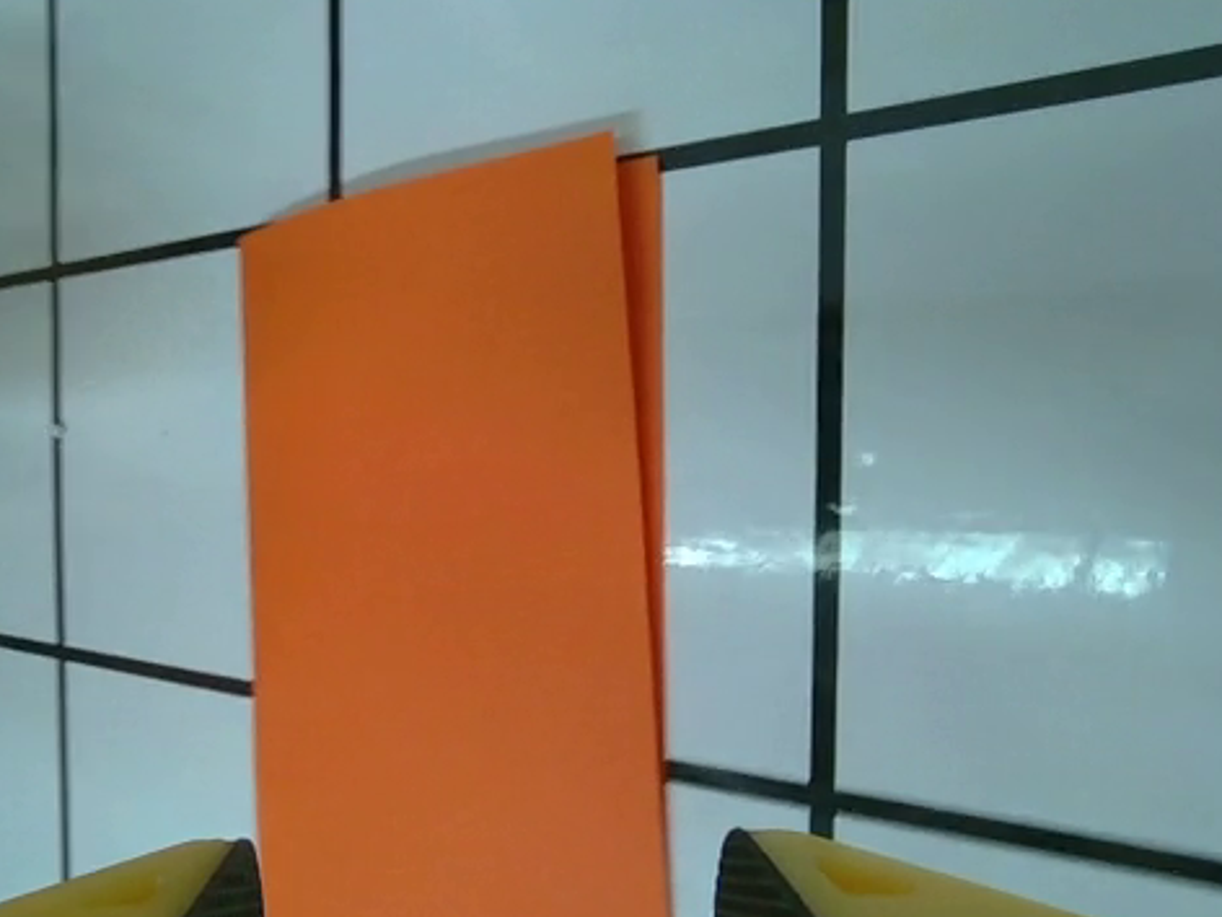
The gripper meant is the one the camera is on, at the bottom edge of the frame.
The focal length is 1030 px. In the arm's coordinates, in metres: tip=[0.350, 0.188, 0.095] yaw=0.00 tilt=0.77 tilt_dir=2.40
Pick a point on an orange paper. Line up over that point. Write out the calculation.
Orange paper: pixel (459, 721)
Where the gripper would land: (788, 739)
Offset right in the picture ≈ -0.063 m
Offset up in the picture ≈ -0.003 m
Picture right, in the arm's axes = (cos(yaw), sin(yaw)) = (cos(0.00), sin(0.00)) = (1.000, 0.000)
Picture up, in the arm's axes = (-sin(yaw), cos(yaw)) = (0.000, 1.000)
Move = offset right · picture right + offset up · picture up = -0.063 · (1.000, 0.000) + (-0.003) · (0.000, 1.000) = (-0.063, -0.003) m
Goal = tip + move = (0.350, 0.188) + (-0.063, -0.003) = (0.287, 0.185) m
Distance to move = √((-0.063)² + (-0.003)²) = 0.063 m
Lined up before moving (within 0.02 m)? 0.063 ≥ 0.02, so no
